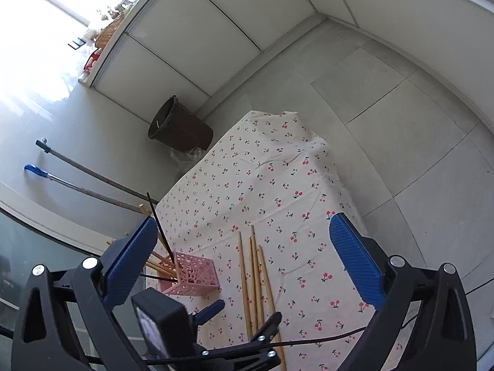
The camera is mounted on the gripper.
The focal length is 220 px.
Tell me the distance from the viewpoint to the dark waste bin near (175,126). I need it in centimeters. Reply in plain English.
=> In camera coordinates, the dark waste bin near (175,126) has a depth of 101.9 cm.
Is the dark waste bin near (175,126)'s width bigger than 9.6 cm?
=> Yes
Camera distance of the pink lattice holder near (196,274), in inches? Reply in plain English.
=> Looking through the camera, the pink lattice holder near (196,274) is about 14.4 in away.
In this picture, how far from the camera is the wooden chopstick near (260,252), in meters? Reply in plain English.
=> Seen from the camera, the wooden chopstick near (260,252) lies at a depth of 0.356 m.
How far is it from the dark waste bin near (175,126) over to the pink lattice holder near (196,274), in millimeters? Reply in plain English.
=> Measured in 3D, the distance from the dark waste bin near (175,126) to the pink lattice holder near (196,274) is 795 mm.
